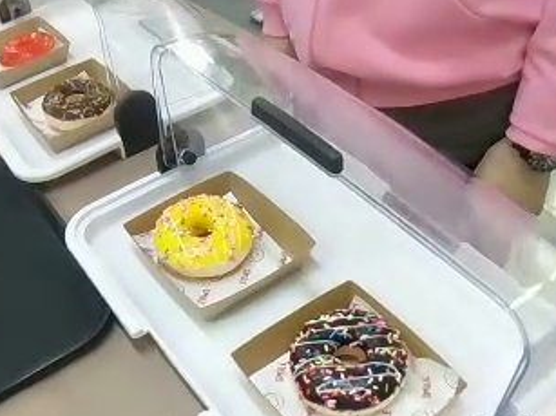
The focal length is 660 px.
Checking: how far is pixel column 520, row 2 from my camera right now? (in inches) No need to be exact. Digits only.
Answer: 24
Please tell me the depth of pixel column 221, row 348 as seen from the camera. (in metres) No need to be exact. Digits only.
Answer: 0.53
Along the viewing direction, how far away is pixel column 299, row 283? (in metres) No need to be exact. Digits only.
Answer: 0.57
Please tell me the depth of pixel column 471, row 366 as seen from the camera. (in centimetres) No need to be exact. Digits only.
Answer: 48
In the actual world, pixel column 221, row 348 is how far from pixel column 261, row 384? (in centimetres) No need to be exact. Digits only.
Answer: 5
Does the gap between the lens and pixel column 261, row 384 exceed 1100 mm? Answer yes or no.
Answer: no
